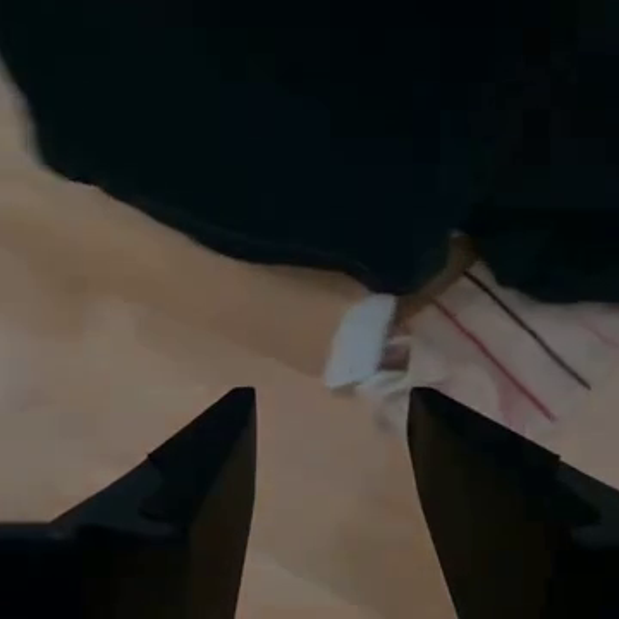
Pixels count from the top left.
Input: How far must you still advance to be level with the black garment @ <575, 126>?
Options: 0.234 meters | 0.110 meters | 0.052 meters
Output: 0.110 meters
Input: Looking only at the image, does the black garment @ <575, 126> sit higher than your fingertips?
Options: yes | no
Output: yes
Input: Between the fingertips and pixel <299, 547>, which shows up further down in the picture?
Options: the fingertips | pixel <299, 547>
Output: pixel <299, 547>
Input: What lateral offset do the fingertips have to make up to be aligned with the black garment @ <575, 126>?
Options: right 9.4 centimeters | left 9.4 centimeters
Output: right 9.4 centimeters
